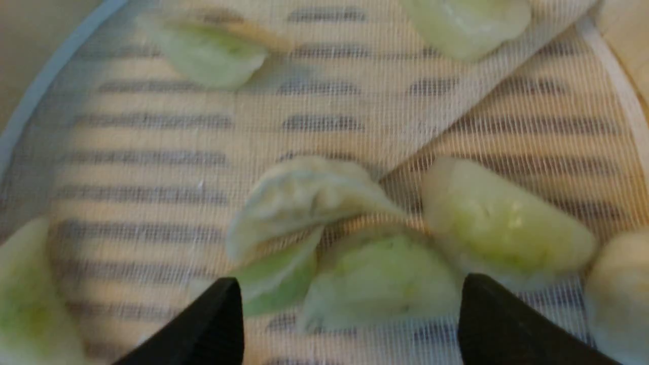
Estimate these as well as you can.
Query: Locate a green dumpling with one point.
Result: 380,279
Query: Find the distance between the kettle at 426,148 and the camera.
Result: kettle not found
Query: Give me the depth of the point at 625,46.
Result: 5.7 in
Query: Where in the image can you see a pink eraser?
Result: pink eraser not found
